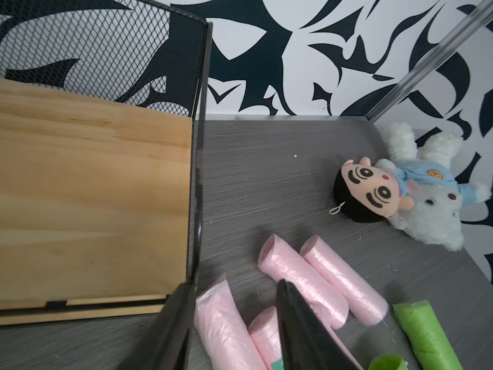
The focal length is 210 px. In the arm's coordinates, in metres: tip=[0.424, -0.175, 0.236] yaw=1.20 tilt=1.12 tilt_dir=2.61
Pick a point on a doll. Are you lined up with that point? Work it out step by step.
Doll: at (370, 189)
Where the gripper would land if it went straight down: (178, 321)
Offset right in the image ~ 0.310 m
Offset up in the image ~ 0.193 m
Image right, in the arm's axes = (cos(yaw), sin(yaw)) = (cos(1.20), sin(1.20)) = (0.362, 0.932)
Image up, in the arm's axes = (-sin(yaw), cos(yaw)) = (-0.932, 0.362)
Move = offset right * image right + offset up * image up = 0.310 * (0.362, 0.932) + 0.193 * (-0.932, 0.362) = (-0.068, 0.359) m
Goal = tip + move = (0.424, -0.175) + (-0.068, 0.359) = (0.356, 0.184) m
Length of the move = sqrt((-0.068)**2 + 0.359**2) = 0.365 m
Lined up (within 0.02 m)? 0.365 >= 0.02, so no
